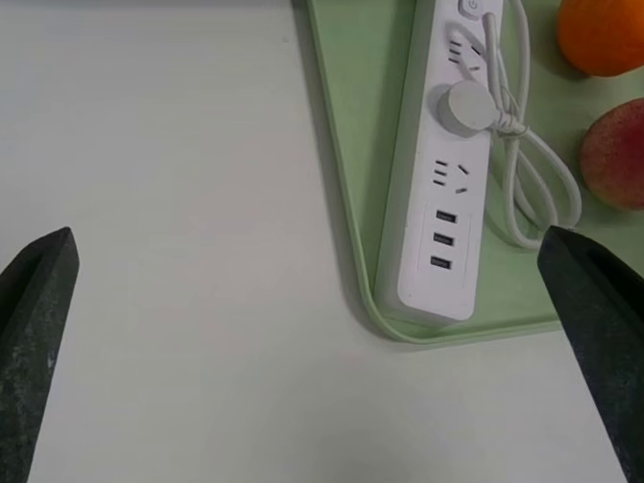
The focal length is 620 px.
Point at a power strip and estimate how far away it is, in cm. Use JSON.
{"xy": [438, 181], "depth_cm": 36.4}
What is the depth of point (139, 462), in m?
0.314
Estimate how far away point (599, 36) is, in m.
0.419
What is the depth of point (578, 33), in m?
0.431
